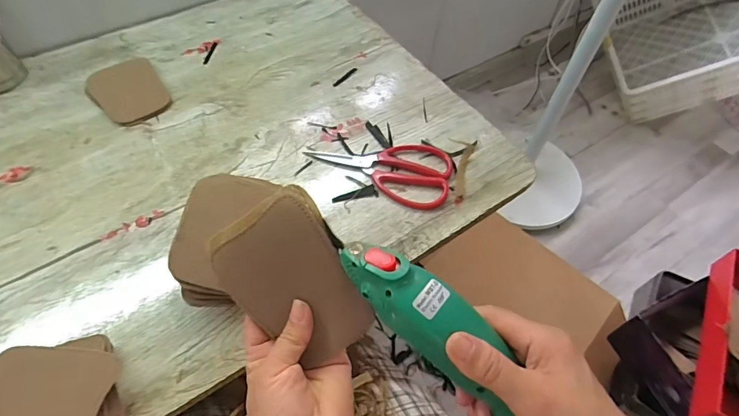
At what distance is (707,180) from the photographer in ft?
4.480

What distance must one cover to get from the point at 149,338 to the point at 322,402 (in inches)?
8.99

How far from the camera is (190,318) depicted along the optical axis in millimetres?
445

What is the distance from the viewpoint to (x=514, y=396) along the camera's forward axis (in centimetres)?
24.5

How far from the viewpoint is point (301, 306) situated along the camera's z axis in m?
0.316

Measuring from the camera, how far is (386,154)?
1.911 ft

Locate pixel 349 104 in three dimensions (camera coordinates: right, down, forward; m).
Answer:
(-0.030, -0.155, 0.644)

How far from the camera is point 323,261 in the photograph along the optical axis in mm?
313

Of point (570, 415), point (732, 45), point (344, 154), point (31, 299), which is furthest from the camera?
point (732, 45)

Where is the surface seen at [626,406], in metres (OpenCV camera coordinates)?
(0.517, 0.400, 0.872)

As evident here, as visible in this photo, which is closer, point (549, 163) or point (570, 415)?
point (570, 415)

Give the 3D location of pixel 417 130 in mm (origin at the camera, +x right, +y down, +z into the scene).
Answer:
(70, -112, 626)

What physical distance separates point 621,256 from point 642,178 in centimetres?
32.3

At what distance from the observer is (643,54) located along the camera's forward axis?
1.590 m

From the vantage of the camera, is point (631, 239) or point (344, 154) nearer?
point (344, 154)

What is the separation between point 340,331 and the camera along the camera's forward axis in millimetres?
321

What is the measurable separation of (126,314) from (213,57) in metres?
0.434

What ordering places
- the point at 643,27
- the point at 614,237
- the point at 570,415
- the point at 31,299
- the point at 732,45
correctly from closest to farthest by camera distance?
the point at 570,415 < the point at 31,299 < the point at 614,237 < the point at 732,45 < the point at 643,27

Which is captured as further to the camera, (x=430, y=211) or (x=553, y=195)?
(x=553, y=195)

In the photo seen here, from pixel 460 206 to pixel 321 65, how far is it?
1.095 feet

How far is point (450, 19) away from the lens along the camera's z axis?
1.189 metres

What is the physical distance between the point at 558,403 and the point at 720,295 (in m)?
0.749
